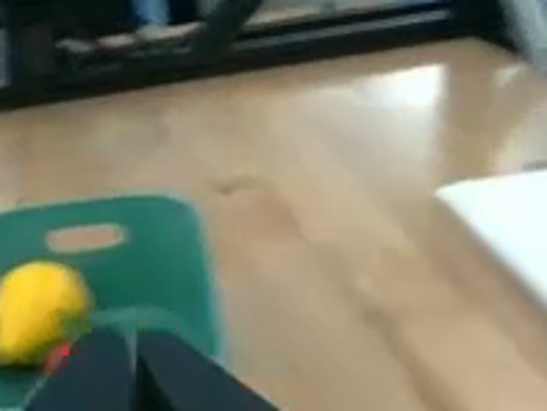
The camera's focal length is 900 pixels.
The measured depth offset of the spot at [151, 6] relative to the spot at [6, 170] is five hundred twenty millimetres.
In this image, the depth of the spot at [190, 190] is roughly five hundred fifty-five millimetres.
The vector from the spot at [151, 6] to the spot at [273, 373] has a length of eight hundred fourteen millimetres.
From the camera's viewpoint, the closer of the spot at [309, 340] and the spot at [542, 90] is the spot at [309, 340].
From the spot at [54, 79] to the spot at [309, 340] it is four hundred one millimetres.
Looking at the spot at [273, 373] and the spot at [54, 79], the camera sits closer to the spot at [273, 373].
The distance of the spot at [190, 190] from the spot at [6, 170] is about one hundred thirty-seven millimetres.
